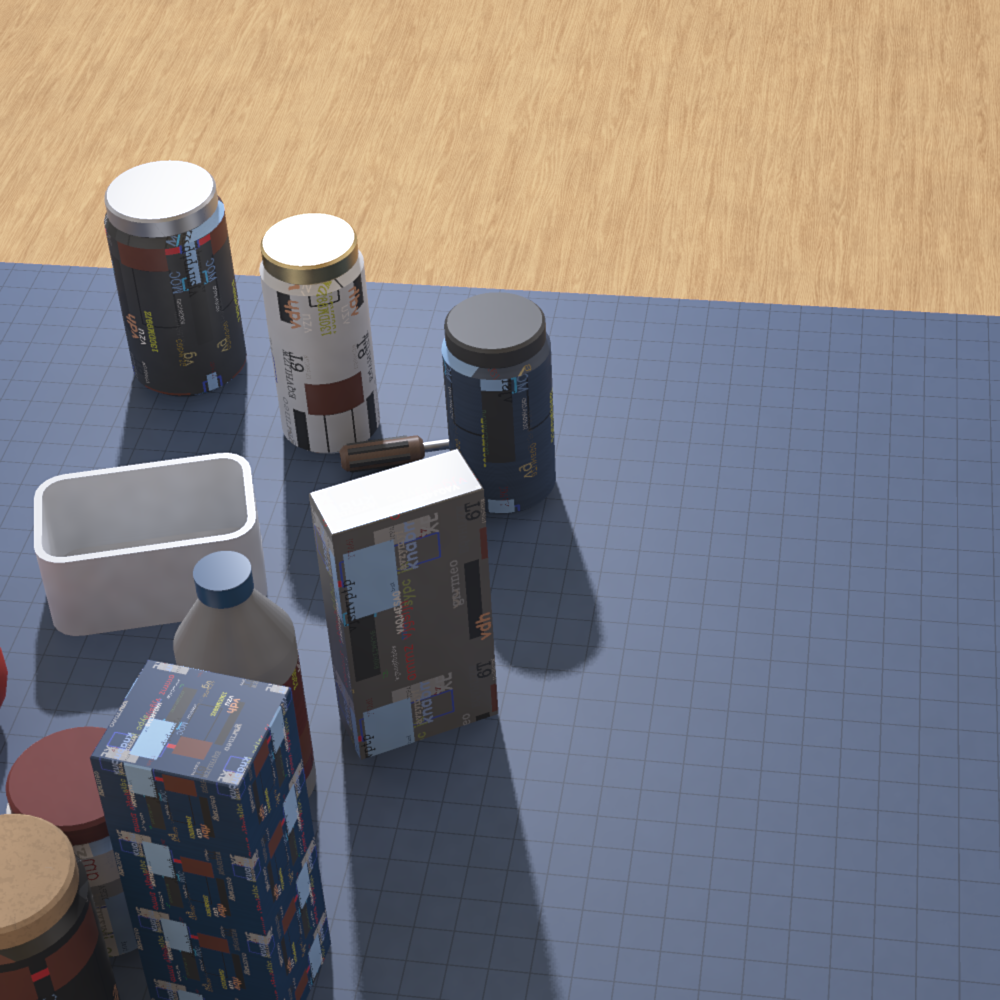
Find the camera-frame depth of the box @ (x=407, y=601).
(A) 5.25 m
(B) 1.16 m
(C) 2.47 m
B
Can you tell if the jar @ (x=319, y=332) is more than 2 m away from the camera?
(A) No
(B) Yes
A
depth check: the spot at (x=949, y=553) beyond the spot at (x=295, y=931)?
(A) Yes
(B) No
A
